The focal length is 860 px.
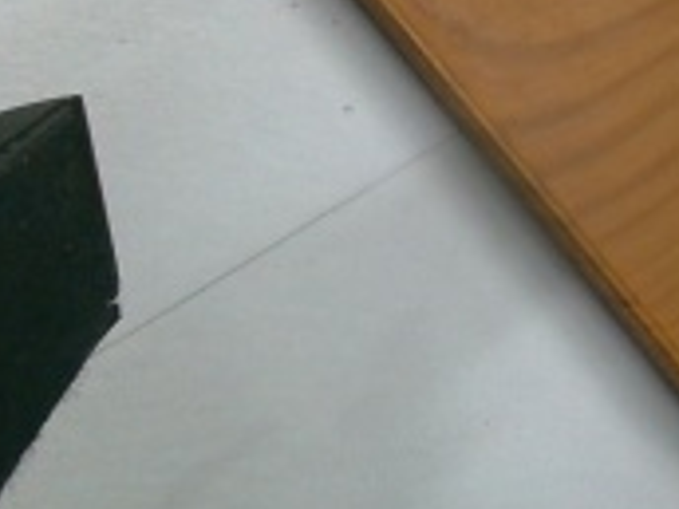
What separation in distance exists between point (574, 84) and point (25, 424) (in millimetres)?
153

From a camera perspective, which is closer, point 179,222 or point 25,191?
point 25,191

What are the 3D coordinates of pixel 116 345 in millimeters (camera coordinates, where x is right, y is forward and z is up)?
(-41, 171, -17)

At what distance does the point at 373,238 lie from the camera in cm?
18.4

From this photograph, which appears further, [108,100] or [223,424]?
[108,100]

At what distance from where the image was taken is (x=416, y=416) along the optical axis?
17.2 cm

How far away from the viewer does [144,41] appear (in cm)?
19.5

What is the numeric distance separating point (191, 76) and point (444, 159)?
58 mm

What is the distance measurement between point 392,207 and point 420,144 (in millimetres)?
17

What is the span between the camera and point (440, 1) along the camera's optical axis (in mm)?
202

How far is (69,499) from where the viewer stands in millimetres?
161

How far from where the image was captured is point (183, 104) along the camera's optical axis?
19.1cm

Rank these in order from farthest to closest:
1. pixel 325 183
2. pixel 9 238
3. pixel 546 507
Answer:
1. pixel 325 183
2. pixel 546 507
3. pixel 9 238

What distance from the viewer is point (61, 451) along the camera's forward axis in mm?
164

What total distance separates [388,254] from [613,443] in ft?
0.20

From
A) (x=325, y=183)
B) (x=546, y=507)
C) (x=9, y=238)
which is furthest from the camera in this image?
(x=325, y=183)

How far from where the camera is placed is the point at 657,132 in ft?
0.64

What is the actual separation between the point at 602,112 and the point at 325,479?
0.341 feet

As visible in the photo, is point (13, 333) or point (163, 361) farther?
point (163, 361)

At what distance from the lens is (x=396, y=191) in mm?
189

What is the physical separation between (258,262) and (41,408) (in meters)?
0.10

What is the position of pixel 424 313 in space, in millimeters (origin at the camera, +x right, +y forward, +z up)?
(18, 179, -12)

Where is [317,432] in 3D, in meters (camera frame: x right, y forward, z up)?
(-0.003, 0.169, -0.034)
